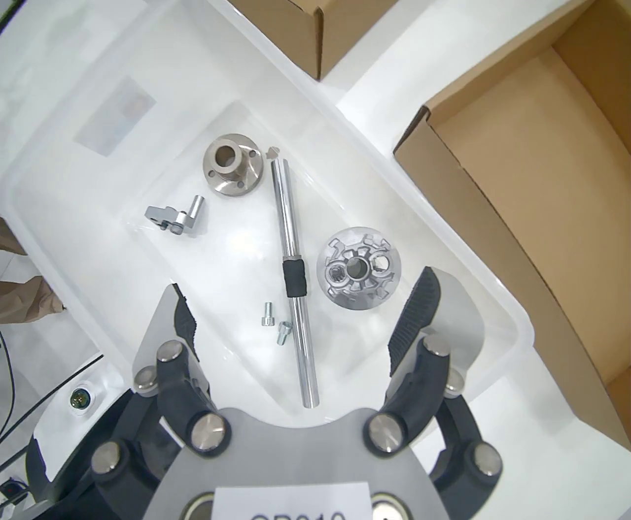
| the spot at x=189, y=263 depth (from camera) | 23.0 cm. |
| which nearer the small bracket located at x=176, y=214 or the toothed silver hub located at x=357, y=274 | The toothed silver hub. |
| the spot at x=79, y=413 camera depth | 49.2 cm. |
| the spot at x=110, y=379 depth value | 49.3 cm. |
